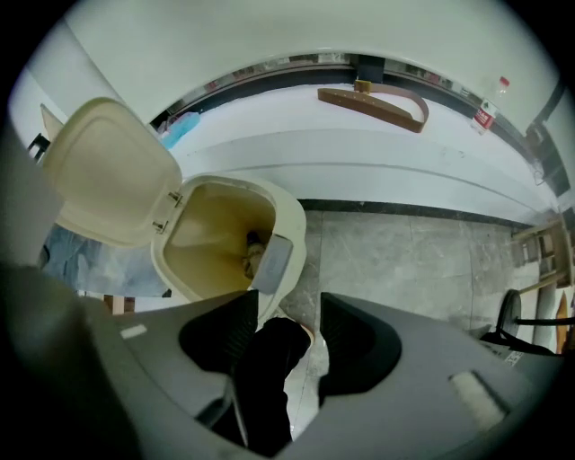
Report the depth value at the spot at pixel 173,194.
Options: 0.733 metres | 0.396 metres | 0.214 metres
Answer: 0.214 metres
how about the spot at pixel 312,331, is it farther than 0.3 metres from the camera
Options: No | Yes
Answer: Yes
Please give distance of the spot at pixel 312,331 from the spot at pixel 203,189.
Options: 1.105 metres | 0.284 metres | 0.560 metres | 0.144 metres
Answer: 0.560 metres
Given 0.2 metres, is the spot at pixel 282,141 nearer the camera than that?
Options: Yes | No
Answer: No
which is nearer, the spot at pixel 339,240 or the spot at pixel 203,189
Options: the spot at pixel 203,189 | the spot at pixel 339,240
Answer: the spot at pixel 203,189
